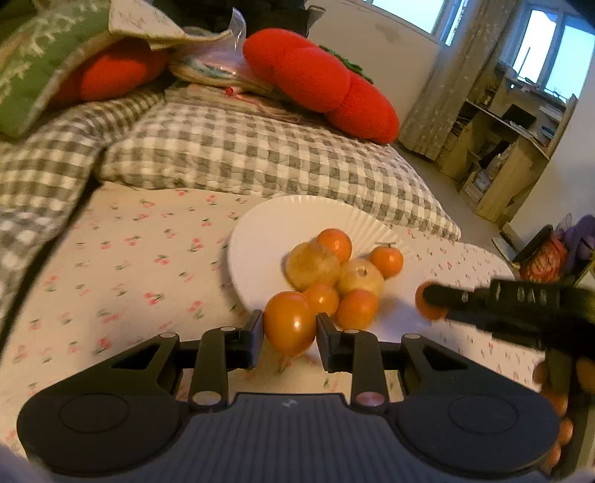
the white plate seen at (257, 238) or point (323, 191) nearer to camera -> white plate seen at (257, 238)
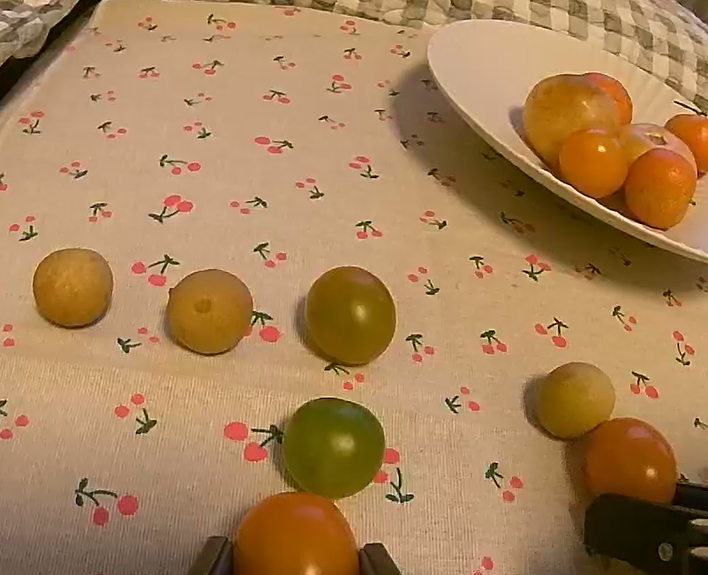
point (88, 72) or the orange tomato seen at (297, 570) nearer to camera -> orange tomato seen at (297, 570)
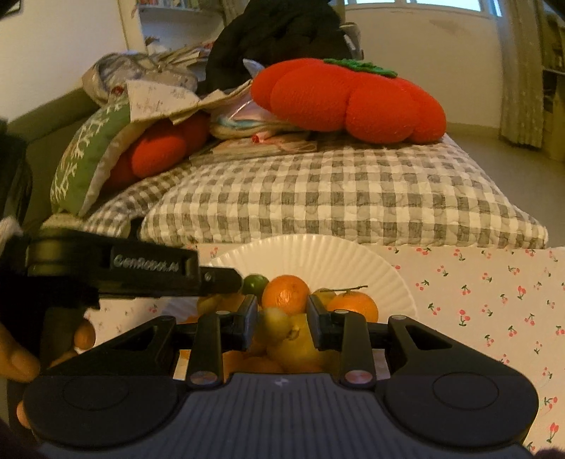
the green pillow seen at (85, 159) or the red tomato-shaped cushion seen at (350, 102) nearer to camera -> red tomato-shaped cushion
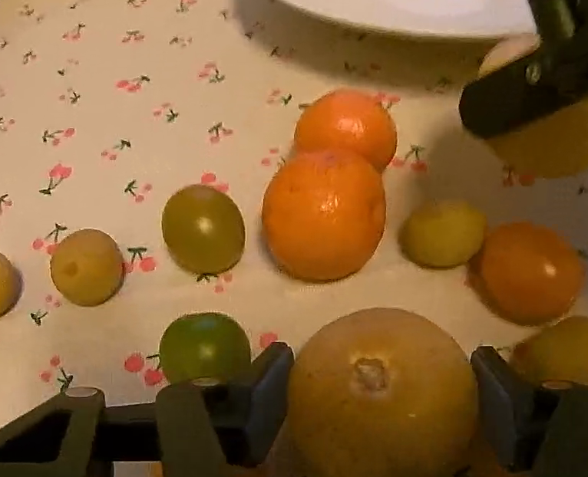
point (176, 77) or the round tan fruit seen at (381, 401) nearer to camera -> round tan fruit seen at (381, 401)
